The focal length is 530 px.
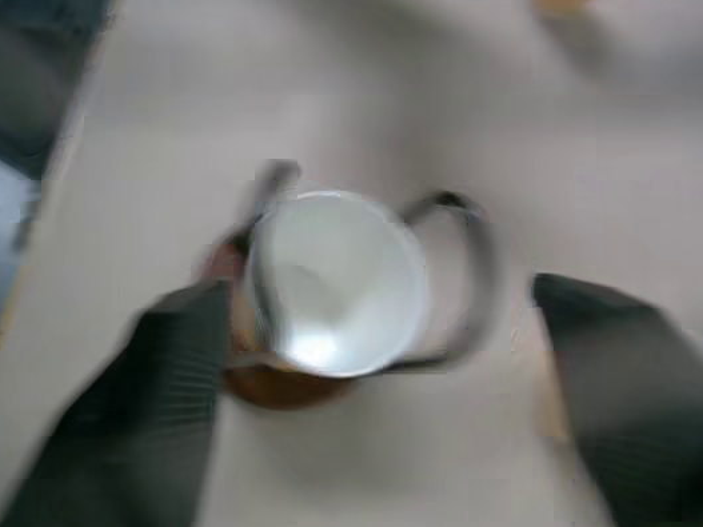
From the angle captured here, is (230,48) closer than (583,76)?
Yes

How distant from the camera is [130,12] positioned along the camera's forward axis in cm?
29.9

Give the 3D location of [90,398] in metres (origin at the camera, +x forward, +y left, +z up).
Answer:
(0.063, 0.032, -0.016)

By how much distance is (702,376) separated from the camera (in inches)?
2.72

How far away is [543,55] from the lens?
404 mm

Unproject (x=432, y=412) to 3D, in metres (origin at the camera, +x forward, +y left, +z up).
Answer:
(0.308, -0.047, -0.086)

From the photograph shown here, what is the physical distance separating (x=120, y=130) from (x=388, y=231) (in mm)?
165

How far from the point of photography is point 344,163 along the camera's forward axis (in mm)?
325

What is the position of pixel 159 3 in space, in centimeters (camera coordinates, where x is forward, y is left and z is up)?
(30.7, 11.6, 15.8)

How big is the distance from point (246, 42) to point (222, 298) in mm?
273

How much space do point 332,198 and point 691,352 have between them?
0.159 m

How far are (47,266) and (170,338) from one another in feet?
0.733

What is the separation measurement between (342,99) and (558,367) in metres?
0.277

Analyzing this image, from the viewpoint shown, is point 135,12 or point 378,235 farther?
point 135,12

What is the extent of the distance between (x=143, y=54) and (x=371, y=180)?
0.506 ft

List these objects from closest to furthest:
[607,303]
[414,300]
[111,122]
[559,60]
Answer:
[607,303] → [414,300] → [111,122] → [559,60]

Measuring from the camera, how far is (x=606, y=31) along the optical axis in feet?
1.422

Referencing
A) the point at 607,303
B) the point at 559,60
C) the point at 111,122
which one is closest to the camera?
the point at 607,303

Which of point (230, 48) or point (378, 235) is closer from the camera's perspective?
point (378, 235)

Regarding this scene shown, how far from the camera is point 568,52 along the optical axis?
16.29 inches

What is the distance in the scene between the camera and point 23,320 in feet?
0.808

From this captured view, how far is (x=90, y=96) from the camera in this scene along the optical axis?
0.919ft

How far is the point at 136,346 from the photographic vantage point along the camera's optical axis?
6.9cm
